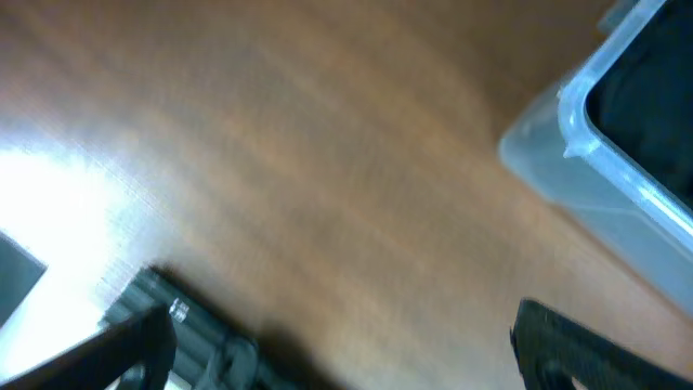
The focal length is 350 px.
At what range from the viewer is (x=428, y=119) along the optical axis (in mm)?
335

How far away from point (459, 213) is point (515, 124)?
0.327 ft

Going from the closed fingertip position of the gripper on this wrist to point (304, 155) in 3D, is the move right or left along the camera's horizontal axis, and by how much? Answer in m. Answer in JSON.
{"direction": "left", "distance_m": 0.039}

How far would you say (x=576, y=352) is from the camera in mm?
70

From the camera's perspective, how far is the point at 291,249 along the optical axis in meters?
0.326

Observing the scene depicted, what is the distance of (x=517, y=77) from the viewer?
1.115 ft

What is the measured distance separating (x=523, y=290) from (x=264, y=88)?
1.022 feet

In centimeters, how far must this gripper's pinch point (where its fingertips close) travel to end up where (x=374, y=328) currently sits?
24.9

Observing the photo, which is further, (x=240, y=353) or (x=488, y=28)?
(x=488, y=28)

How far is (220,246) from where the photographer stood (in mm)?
324

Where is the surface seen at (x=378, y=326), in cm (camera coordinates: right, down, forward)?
(2.9, 12.1, 32.6)

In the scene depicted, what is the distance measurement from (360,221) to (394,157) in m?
0.069

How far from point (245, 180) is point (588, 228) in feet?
1.069

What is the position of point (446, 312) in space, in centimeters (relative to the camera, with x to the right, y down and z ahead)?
(9.3, 10.9, 32.9)

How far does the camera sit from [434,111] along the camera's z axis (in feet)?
1.102

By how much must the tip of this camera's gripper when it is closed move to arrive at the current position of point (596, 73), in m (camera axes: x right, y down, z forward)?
(0.146, -0.105, 0.107)

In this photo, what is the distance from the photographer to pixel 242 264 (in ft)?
1.064

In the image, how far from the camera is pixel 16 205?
0.320 m

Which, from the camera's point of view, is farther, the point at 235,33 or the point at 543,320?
the point at 235,33

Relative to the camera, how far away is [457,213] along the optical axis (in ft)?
1.092

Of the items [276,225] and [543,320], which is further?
[276,225]

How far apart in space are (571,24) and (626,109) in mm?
178

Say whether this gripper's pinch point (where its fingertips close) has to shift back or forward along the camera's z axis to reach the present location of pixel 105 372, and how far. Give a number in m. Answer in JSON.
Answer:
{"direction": "back", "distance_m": 0.027}

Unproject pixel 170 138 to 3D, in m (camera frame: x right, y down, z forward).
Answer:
(-0.165, -0.054, 0.327)

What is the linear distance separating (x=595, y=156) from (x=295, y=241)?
0.238 metres

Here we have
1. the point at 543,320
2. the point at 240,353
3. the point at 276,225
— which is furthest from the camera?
the point at 276,225

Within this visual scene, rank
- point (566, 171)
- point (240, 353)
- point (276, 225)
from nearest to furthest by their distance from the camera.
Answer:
point (566, 171) → point (240, 353) → point (276, 225)
